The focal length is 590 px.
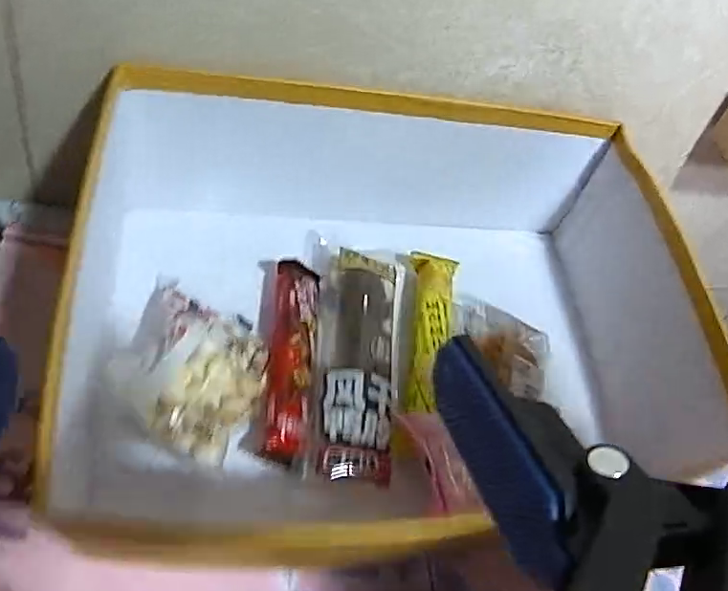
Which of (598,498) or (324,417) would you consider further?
(324,417)

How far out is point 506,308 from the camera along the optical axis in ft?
1.314

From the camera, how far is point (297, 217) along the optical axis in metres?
0.388

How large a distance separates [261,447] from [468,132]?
8.39 inches

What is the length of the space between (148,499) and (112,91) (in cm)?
20.7

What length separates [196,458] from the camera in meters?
0.269

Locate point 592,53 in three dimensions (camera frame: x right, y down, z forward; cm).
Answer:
(14.3, -13.3, 31.1)

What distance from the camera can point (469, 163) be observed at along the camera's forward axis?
36.4 centimetres

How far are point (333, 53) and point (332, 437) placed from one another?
19.7cm

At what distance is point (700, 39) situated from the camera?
31.1cm

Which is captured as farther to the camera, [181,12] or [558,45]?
[558,45]

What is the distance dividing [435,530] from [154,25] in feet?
0.846

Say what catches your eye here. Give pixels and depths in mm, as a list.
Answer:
- cracker bag (510, 350): 348 mm
- popcorn bag (194, 383): 273 mm
- stick packet (430, 328): 353 mm
- yellow-rimmed box (346, 156): 344 mm
- duck packet (355, 365): 313 mm
- wafer bar (287, 356): 314 mm

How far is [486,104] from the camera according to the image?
329 mm

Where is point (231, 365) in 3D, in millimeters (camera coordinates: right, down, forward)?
(-65, 36, 289)

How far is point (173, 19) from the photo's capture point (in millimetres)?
255

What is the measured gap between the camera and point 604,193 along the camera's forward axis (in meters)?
0.379
